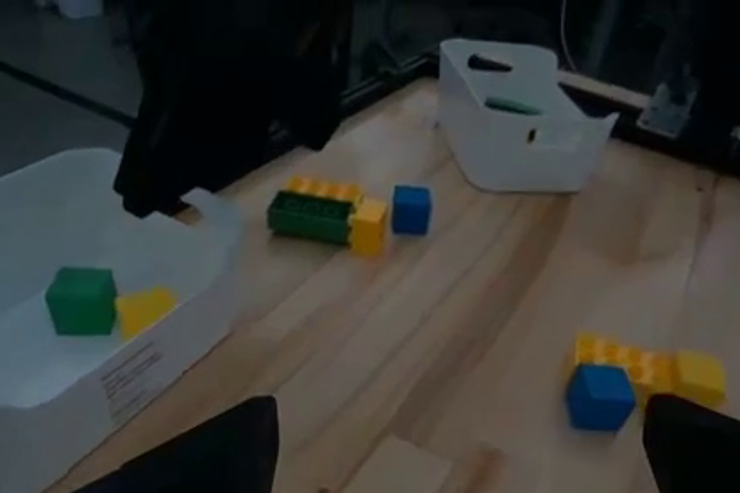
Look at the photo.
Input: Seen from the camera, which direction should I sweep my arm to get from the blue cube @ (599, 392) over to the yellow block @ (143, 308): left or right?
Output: Left
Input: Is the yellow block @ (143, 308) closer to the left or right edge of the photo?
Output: Left
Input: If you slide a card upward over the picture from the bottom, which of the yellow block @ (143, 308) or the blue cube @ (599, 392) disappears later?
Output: The yellow block
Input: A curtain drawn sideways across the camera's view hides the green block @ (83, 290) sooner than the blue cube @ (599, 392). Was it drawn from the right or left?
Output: Left
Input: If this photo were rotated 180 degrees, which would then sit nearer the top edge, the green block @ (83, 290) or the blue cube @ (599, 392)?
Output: The blue cube
